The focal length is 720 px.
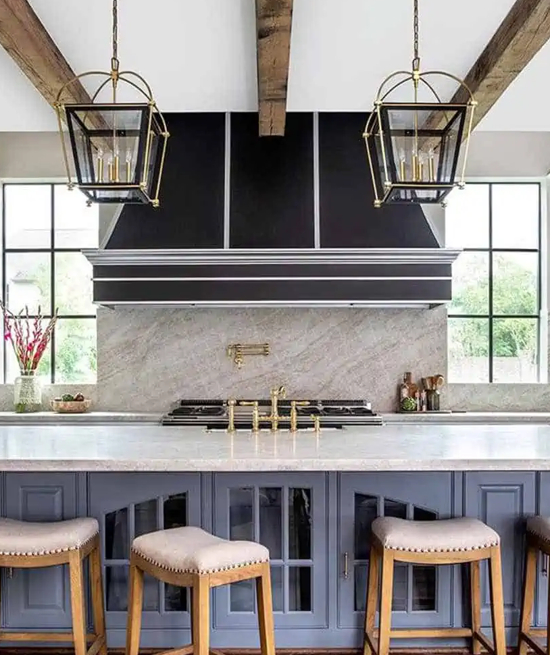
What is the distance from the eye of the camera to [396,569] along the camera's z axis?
2892 millimetres

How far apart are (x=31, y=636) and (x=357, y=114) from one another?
3.43 meters

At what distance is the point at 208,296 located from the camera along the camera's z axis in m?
4.39

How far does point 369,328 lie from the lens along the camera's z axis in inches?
210

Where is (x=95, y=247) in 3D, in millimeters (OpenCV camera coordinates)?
(-1335, -595, 5391)

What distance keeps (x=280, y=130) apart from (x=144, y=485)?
2.33 meters

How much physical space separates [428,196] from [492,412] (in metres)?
2.96

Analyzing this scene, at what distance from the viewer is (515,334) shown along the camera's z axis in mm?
5510

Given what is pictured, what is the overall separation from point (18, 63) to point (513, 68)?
2188mm

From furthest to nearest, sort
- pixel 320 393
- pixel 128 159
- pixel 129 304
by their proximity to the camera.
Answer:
1. pixel 320 393
2. pixel 129 304
3. pixel 128 159

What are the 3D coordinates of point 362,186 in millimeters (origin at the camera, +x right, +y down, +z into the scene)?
(544, -879, 4499)

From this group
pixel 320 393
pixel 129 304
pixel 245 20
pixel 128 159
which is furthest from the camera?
pixel 320 393

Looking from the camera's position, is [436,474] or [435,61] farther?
[435,61]

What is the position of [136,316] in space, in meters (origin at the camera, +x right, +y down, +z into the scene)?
(-1.02, -0.08, 5.34)

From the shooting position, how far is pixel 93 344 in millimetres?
5518

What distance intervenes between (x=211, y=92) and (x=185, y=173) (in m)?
0.66

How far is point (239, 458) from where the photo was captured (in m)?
2.53

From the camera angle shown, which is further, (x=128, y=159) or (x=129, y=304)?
(x=129, y=304)

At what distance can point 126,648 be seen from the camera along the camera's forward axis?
2.51 metres

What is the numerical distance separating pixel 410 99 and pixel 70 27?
1.88 metres

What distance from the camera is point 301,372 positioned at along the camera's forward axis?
532 cm

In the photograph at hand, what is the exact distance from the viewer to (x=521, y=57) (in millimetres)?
3106

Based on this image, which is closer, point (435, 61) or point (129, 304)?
point (435, 61)
